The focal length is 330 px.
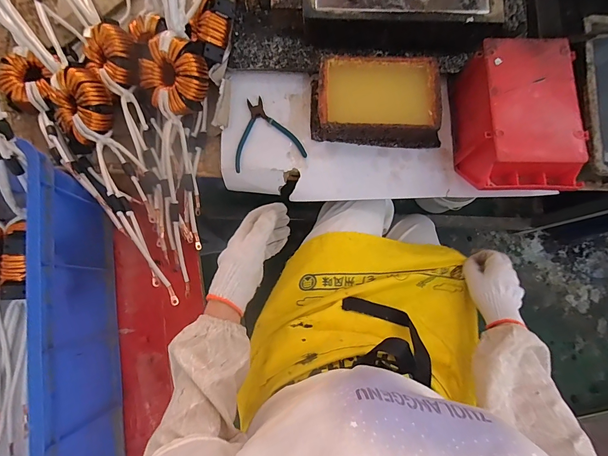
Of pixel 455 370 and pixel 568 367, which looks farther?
pixel 568 367

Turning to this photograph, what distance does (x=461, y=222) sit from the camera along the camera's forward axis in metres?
1.238

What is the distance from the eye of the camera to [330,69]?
56.8cm

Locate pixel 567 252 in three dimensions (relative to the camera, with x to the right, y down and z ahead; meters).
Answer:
(1.089, 0.101, 1.365)

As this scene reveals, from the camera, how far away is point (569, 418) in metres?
0.389

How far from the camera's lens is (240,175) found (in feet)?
1.981

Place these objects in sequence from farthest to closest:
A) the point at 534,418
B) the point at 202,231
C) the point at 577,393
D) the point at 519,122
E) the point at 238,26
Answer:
the point at 577,393, the point at 202,231, the point at 238,26, the point at 519,122, the point at 534,418

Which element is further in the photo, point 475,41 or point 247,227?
point 475,41

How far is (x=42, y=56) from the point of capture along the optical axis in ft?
1.861

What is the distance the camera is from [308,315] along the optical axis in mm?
515

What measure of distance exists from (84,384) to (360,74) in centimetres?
67.1

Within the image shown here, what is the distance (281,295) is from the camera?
22.63 inches

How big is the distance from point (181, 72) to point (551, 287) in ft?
4.971

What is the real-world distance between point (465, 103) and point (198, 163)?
1.605 ft

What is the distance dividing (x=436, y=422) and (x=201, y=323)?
10.37 inches

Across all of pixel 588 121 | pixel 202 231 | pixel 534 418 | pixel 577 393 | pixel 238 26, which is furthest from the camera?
pixel 577 393

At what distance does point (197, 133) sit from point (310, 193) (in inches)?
9.65

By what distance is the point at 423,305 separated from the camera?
0.547 meters

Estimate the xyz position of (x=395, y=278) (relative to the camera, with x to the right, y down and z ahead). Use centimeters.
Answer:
(15.6, 8.5, 56.1)

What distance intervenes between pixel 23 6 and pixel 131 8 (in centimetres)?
22.8

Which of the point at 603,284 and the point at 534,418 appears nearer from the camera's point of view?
the point at 534,418

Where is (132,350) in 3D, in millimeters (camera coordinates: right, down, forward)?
(-314, 224, 606)

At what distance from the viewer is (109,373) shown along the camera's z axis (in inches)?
22.63
